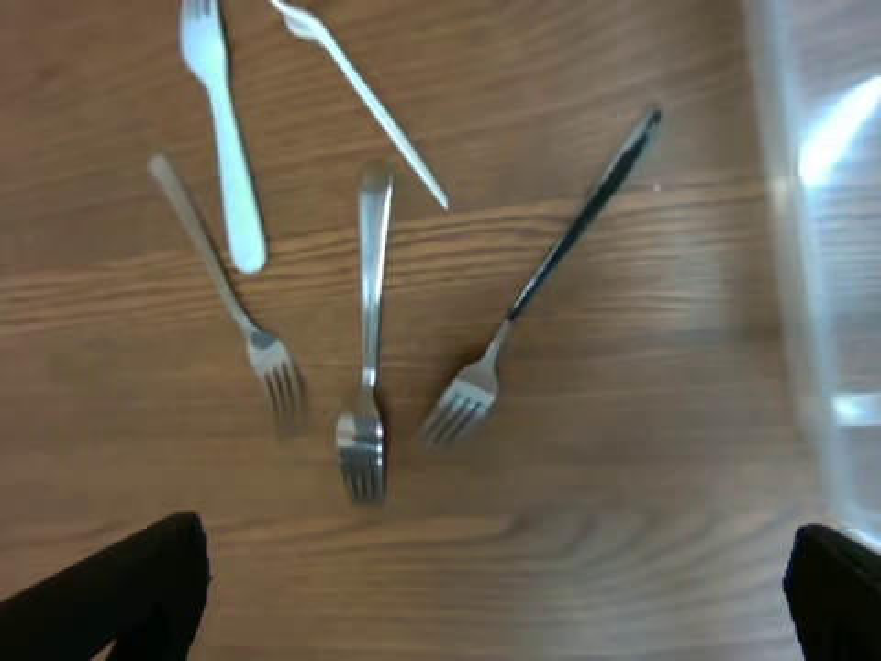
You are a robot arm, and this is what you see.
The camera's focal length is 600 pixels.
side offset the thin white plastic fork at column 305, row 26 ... Left: 0.102 m
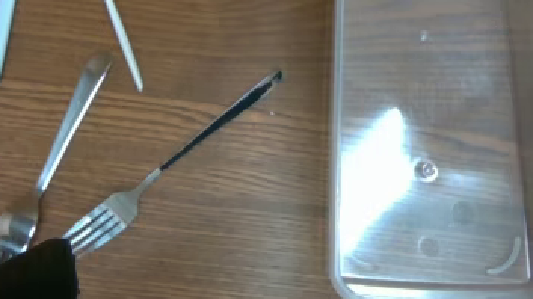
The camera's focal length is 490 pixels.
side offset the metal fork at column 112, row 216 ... Left: 0.146 m
